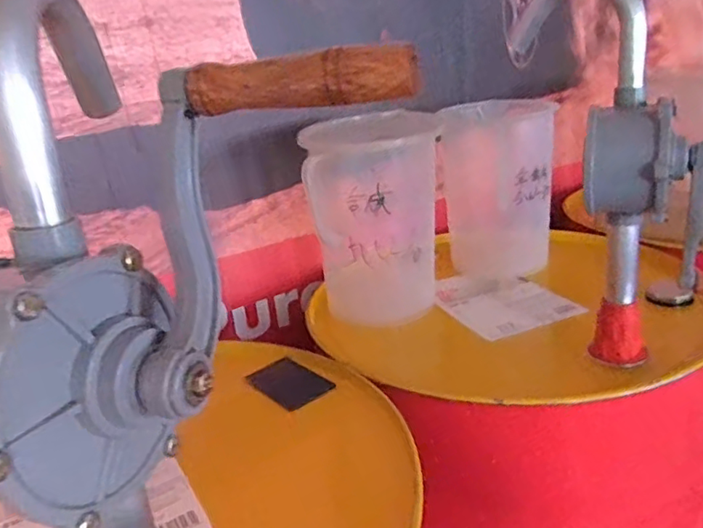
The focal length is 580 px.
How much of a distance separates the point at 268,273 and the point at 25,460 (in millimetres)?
762

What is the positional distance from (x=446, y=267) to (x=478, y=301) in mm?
172

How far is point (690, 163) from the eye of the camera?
55.8cm

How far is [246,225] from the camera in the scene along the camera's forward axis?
3.075ft

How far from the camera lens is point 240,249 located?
0.943 metres

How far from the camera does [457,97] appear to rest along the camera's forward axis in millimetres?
1174

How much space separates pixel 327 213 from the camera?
2.486 ft

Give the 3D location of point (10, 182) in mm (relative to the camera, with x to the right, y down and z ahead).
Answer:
(-149, -35, 256)

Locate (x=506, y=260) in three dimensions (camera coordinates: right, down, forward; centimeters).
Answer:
(26.7, -0.7, 99.7)

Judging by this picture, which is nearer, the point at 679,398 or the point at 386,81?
the point at 386,81

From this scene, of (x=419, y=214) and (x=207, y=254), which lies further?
(x=419, y=214)

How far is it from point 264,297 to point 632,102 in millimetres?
630

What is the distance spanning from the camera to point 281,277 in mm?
992

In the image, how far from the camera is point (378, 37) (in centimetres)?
101.2

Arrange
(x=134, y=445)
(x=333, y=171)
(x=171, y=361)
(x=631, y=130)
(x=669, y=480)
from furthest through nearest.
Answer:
(x=669, y=480) → (x=333, y=171) → (x=631, y=130) → (x=134, y=445) → (x=171, y=361)

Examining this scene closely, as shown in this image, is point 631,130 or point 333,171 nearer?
point 631,130

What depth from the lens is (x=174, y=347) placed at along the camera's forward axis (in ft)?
0.815

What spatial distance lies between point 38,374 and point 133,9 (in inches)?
27.10

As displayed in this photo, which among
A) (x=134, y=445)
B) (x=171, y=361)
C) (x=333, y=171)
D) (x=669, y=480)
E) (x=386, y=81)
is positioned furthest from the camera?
(x=669, y=480)

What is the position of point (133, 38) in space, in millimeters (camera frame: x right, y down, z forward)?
(-293, -303, 785)

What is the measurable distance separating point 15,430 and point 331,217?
56.7 cm

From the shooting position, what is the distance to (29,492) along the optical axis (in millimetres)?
222

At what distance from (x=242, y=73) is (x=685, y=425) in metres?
0.802
